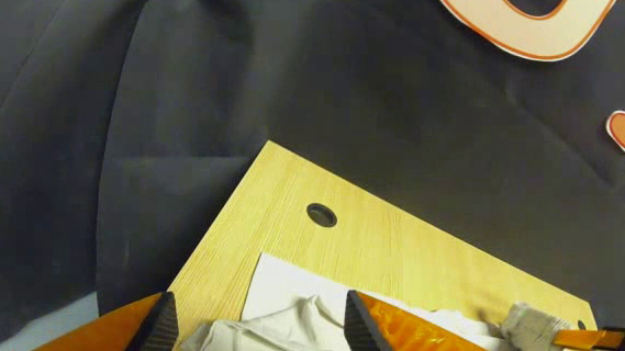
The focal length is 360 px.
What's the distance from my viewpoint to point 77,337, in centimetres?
I'd say 8.7 centimetres.
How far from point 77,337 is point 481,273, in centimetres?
Close to 75.1 centimetres.
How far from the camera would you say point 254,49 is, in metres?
Somewhere near 0.499 metres.
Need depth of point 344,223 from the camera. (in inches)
23.1 inches or so.
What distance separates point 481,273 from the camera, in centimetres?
About 66.8 centimetres from the camera.
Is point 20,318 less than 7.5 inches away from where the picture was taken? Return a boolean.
false
